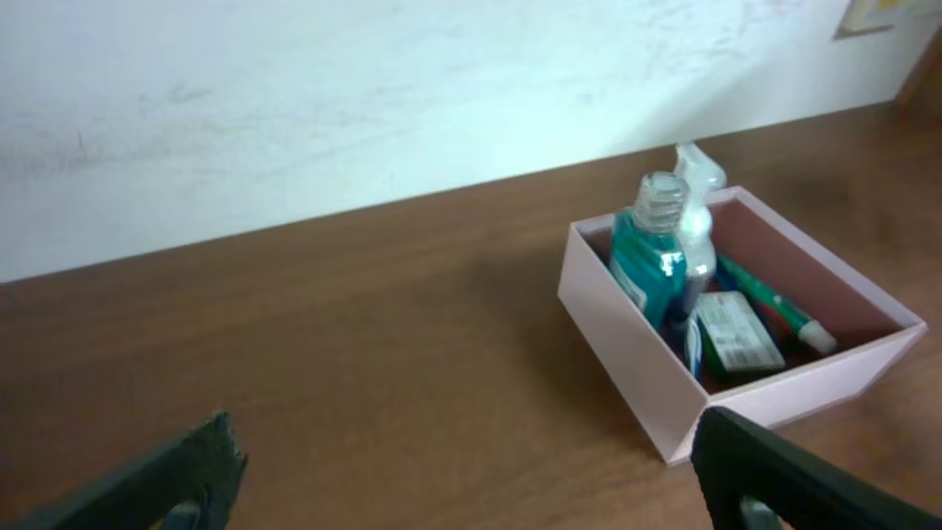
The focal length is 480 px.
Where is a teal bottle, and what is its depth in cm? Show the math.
Location: (645, 265)
Endpoints: (613, 248), (682, 251)
Size in pixels = √((682 − 613)² + (251 − 248)²) = 69 px
Real size ≈ 5.3 cm
Depth = focal length × real size ÷ size in pixels = 480 × 5.3 ÷ 69 = 36.9 cm
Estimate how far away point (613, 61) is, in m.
0.609
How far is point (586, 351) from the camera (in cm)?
44.6
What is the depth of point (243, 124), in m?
0.503
